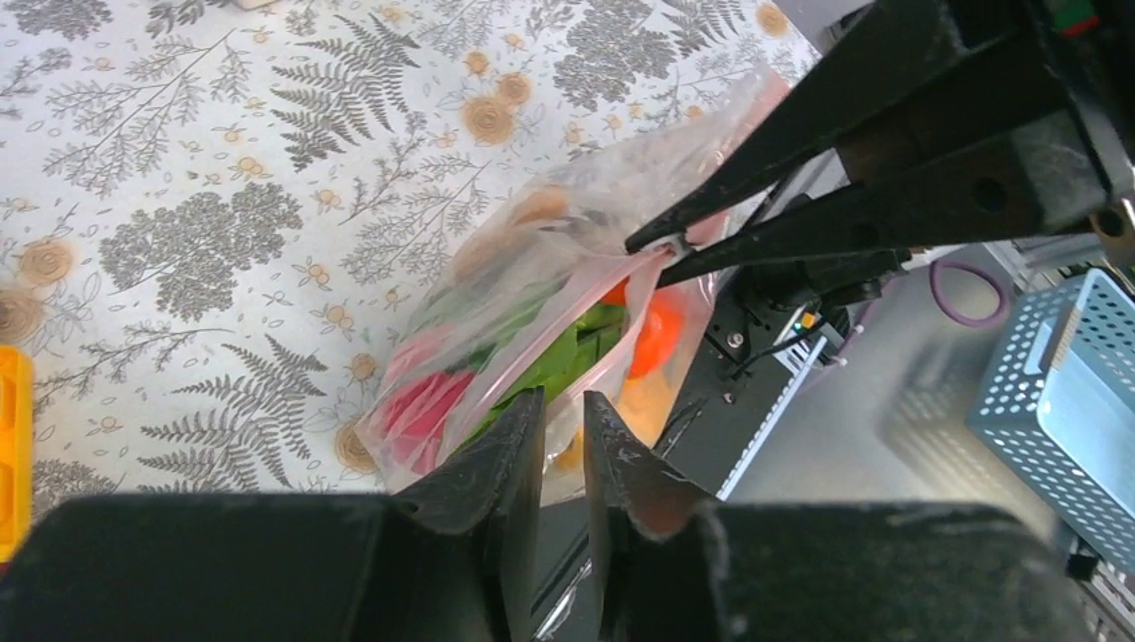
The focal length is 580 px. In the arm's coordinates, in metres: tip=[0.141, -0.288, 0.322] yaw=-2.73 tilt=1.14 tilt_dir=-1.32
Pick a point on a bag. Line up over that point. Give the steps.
Bag: at (545, 313)
Where the gripper would land: (558, 400)
Offset right in the image ≈ -0.002 m
Offset up in the image ≈ 0.025 m
Image right, in the arm's axes = (cos(yaw), sin(yaw)) = (cos(-2.73), sin(-2.73)) = (-0.916, -0.400)
Image up, in the arm's axes = (-sin(yaw), cos(yaw)) = (0.400, -0.916)
Move = offset right × image right + offset up × image up = -0.002 × (-0.916, -0.400) + 0.025 × (0.400, -0.916) = (0.012, -0.022) m
Target = tip + move = (0.141, -0.288) + (0.012, -0.022) = (0.153, -0.310) m
Length of the move = √(0.012² + (-0.022)²) = 0.025 m
Lined up before the move (within 0.02 m)? 0.025 ≥ 0.02, so no
